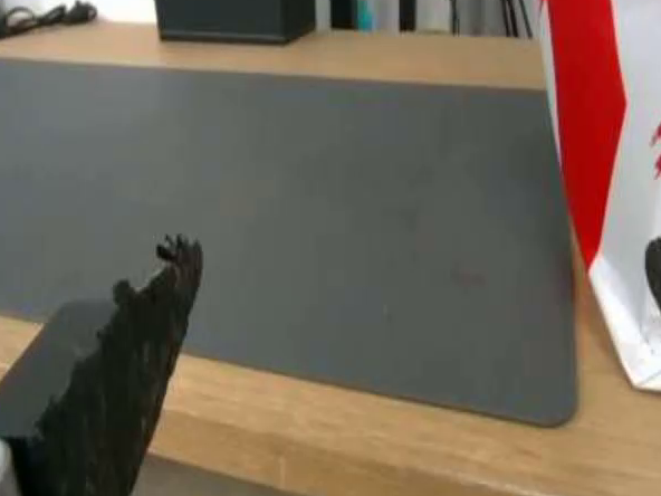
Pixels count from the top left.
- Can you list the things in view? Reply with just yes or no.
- Yes
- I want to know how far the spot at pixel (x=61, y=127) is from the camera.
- The picture puts the spot at pixel (x=61, y=127) at a depth of 53.1 centimeters.
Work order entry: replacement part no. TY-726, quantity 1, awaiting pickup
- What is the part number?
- TY-726
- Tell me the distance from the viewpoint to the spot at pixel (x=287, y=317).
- Seen from the camera, the spot at pixel (x=287, y=317) lies at a depth of 29.0 centimeters.
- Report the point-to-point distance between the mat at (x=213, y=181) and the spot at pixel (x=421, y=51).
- A string stretched from the mat at (x=213, y=181) to the spot at pixel (x=421, y=51) would measure 38.7 centimeters.
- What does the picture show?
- A robot gripper with dark, ragged-looking fingers is over a table with a large grey mat, a red and white package on the right, and a dark box and black cable at the back.
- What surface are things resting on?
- They are on a light wood-look tabletop.
